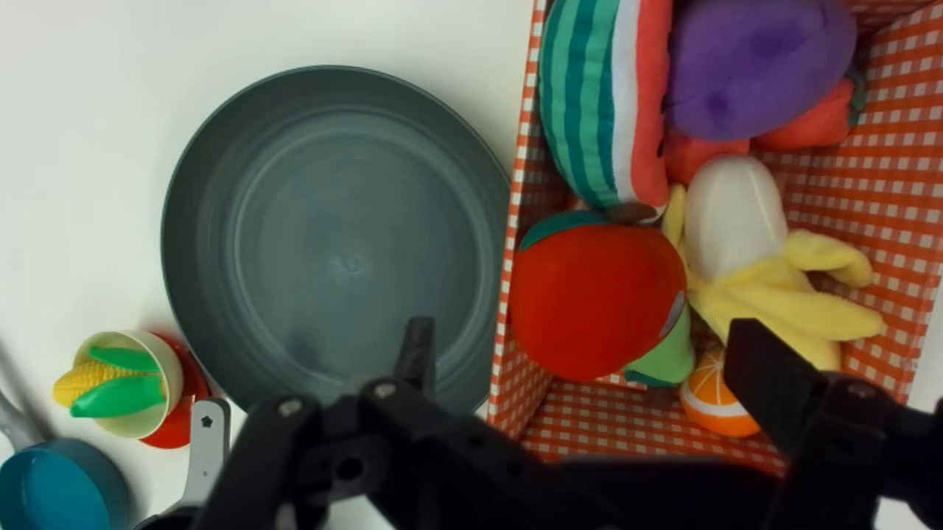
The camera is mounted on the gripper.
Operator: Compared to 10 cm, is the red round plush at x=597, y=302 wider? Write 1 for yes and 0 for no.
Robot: 0
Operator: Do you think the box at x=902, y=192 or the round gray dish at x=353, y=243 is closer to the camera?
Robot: The box.
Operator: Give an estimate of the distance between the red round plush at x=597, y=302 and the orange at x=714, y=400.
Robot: The distance is about 12.1 cm.
